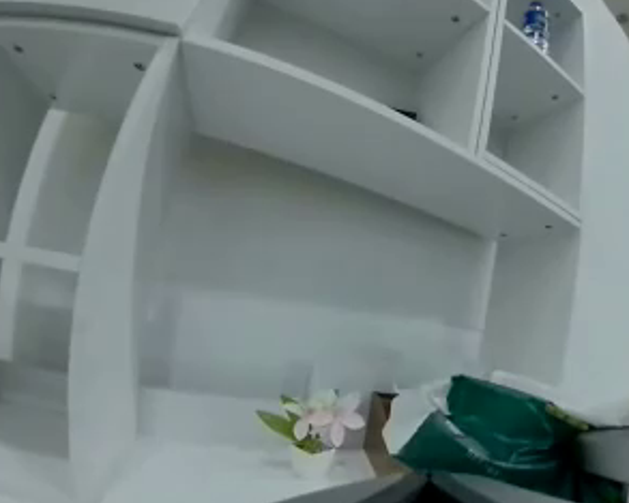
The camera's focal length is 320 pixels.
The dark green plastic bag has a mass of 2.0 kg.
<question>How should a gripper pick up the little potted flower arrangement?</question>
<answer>Grip it gently by the pot and keep it level so the petals and leaves aren't crushed.</answer>
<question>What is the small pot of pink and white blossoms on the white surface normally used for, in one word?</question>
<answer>Decoration</answer>
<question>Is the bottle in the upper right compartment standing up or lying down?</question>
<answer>The bottle is standing upright.</answer>
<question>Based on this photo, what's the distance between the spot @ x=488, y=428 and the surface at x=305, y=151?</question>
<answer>about 507 mm</answer>
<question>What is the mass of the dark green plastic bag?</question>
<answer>2.0 kg</answer>
